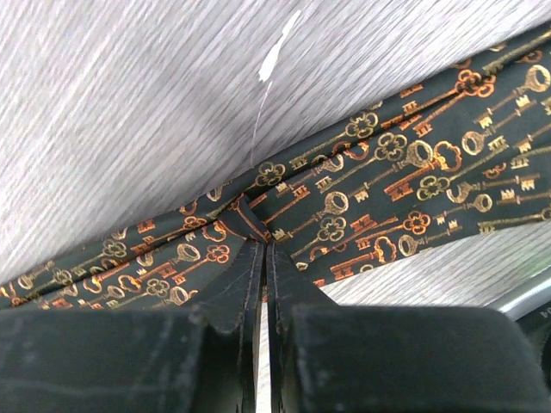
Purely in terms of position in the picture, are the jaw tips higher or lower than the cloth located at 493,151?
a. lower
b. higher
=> a. lower
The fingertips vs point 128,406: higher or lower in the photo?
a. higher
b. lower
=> a. higher
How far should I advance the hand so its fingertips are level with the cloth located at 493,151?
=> 2.3 centimetres
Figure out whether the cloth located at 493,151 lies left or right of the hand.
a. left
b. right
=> b. right
